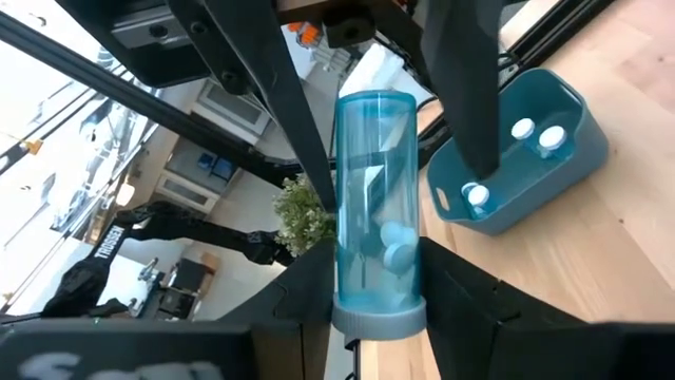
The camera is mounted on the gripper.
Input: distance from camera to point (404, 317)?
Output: It's roughly 8.7cm from the lens.
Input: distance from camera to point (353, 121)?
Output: It's roughly 9.0cm from the lens.
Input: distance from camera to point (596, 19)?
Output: It's roughly 47.9cm from the lens.
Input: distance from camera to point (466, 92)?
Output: It's roughly 9.5cm from the lens.
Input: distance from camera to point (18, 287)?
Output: It's roughly 349.8cm from the lens.
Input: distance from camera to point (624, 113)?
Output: It's roughly 38.1cm from the lens.
